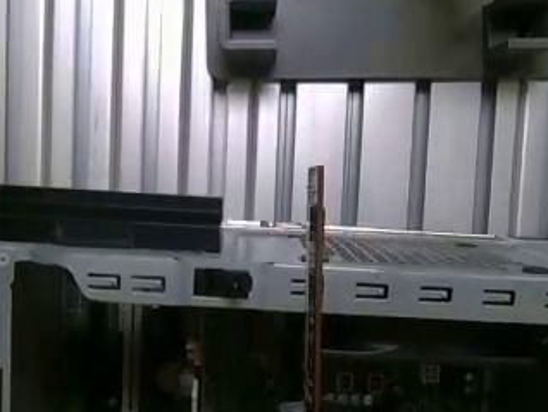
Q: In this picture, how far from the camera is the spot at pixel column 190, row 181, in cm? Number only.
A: 39.4
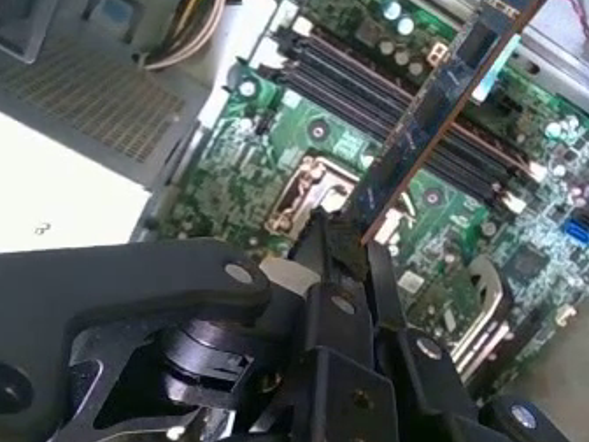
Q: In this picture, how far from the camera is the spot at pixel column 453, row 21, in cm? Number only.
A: 36.5
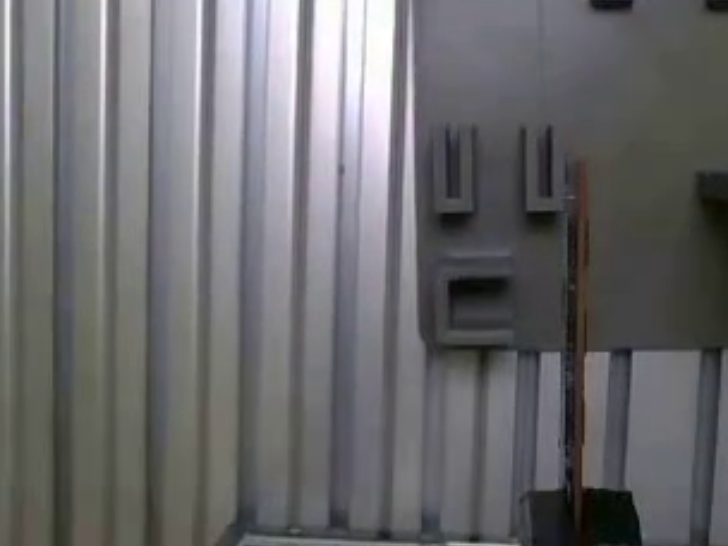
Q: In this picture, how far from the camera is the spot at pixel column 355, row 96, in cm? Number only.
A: 39.7
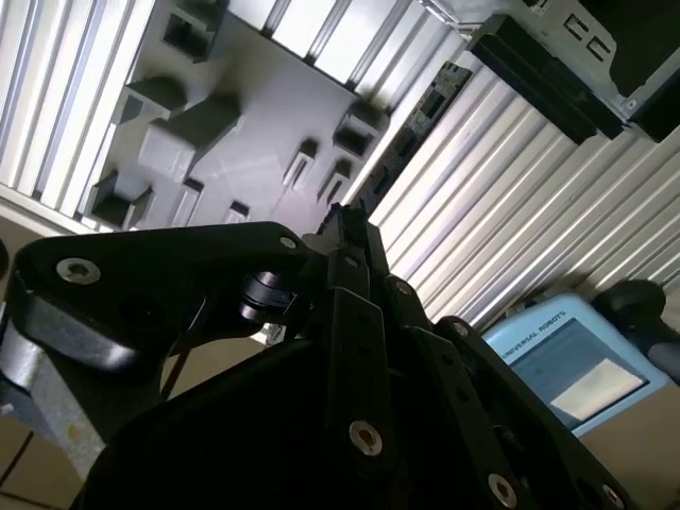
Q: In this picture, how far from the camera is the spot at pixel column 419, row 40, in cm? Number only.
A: 33.8
